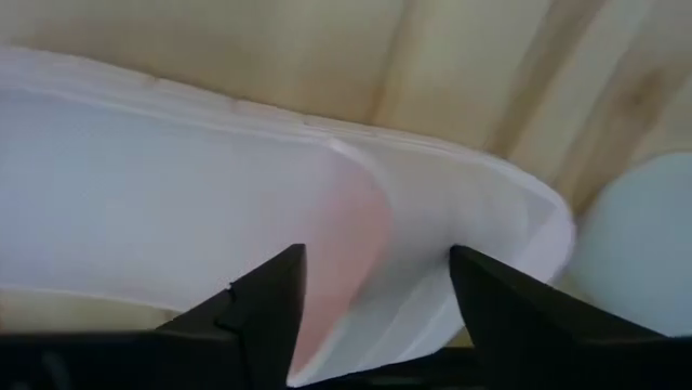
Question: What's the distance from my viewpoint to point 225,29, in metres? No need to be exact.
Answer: Close to 0.11 metres.

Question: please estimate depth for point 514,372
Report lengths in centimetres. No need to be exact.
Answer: Roughly 7 centimetres from the viewpoint.

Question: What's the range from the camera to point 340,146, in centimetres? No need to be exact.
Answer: That's 13 centimetres.

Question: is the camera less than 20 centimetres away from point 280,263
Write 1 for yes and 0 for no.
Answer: 1

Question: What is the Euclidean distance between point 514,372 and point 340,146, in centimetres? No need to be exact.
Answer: Straight line: 9 centimetres.

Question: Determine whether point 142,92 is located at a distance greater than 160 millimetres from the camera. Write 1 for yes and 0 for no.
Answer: 0

